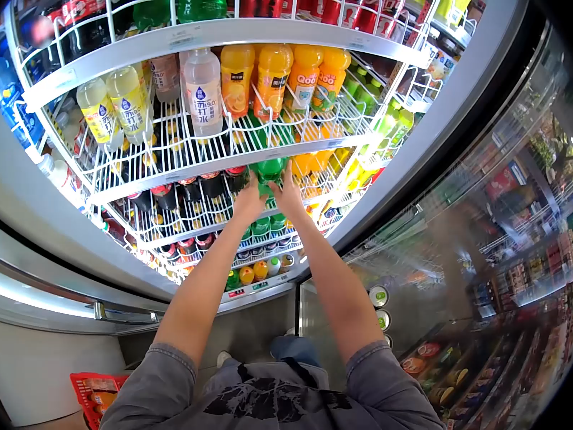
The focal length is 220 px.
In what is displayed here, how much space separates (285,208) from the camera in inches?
19.87

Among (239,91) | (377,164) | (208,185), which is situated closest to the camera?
(239,91)

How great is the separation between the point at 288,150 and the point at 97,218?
45.9cm

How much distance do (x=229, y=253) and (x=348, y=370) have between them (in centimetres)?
29.2

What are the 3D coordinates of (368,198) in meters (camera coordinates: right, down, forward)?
(0.230, -0.045, 0.587)

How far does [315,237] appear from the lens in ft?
1.441

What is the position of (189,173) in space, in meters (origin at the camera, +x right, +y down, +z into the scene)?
(-0.176, -0.076, 0.370)

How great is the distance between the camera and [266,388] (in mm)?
330

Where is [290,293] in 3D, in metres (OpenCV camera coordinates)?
(0.031, 0.532, 1.432)

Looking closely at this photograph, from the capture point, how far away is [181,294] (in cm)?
31.0

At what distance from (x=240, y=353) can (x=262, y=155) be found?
1.499m

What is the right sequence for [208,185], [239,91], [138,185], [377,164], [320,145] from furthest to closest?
[377,164]
[208,185]
[320,145]
[239,91]
[138,185]

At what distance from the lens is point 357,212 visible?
63.5 cm

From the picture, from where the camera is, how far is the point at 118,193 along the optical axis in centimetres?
32.9

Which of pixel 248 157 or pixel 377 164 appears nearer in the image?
pixel 248 157

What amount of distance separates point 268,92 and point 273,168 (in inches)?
7.54

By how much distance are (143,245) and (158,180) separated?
1.190 ft

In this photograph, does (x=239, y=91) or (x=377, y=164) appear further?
(x=377, y=164)

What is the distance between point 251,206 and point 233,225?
0.069 meters

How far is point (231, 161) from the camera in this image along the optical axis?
0.397 metres

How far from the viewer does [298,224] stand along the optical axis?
469mm

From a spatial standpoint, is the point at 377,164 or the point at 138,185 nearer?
the point at 138,185

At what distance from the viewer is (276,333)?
139.1 cm
